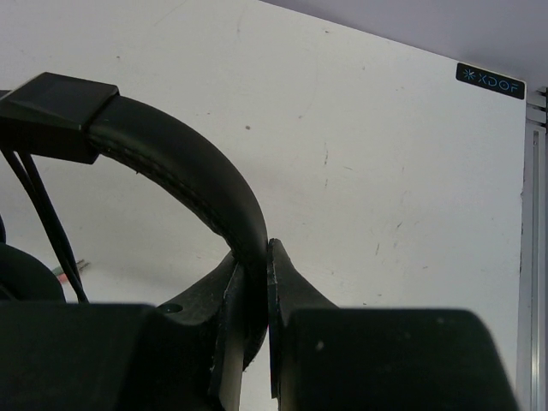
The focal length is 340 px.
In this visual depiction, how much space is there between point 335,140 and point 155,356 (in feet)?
1.454

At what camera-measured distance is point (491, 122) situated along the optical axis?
0.488 m

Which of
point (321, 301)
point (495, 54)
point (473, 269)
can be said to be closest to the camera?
point (321, 301)

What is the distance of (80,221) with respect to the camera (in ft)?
1.291

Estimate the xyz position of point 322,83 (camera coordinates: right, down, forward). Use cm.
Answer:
(6.9, -18.2, 47.9)

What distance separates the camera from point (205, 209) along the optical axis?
9.4cm

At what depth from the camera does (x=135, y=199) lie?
1.335 ft

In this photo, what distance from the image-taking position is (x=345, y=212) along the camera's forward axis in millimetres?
426

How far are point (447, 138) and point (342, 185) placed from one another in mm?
176

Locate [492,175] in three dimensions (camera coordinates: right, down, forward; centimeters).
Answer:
(30.4, -4.8, 46.2)

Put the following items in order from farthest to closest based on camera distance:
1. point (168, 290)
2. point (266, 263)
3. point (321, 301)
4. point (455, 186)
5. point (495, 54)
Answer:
point (495, 54), point (455, 186), point (168, 290), point (266, 263), point (321, 301)

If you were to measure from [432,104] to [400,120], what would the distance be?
61 mm

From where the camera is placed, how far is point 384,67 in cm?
49.8

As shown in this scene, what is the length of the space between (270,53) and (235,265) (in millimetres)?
451

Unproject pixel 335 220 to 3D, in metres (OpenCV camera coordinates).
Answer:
(0.077, 0.012, 0.422)

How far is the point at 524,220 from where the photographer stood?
0.454 meters

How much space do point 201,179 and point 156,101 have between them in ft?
1.332

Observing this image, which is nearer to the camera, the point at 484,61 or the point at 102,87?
the point at 102,87

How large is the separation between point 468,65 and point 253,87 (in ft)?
1.109

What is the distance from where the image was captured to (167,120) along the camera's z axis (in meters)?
0.089

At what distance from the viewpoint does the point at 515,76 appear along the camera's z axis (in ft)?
1.708

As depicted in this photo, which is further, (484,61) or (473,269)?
(484,61)
